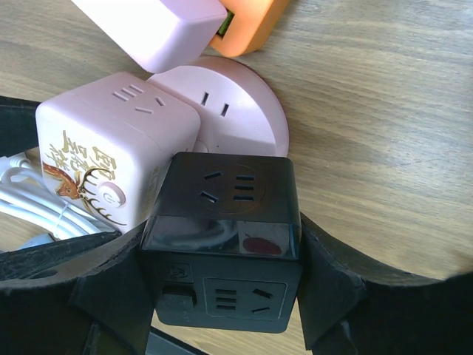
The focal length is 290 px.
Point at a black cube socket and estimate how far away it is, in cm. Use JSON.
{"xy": [222, 234], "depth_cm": 10.5}
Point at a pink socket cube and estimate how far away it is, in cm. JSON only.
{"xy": [163, 33], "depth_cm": 10.2}
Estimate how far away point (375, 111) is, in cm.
15.8
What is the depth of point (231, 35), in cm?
13.5
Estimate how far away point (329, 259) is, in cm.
8.5
